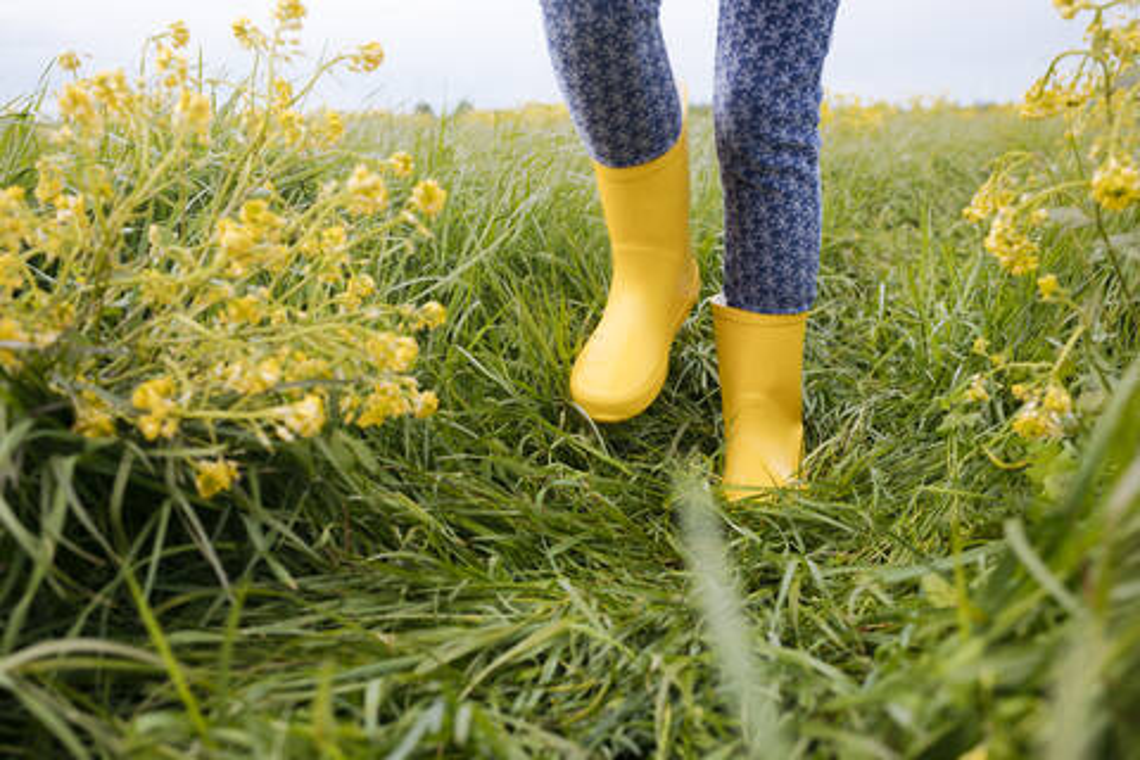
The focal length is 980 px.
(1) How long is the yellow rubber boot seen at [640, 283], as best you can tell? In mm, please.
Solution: 270 millimeters
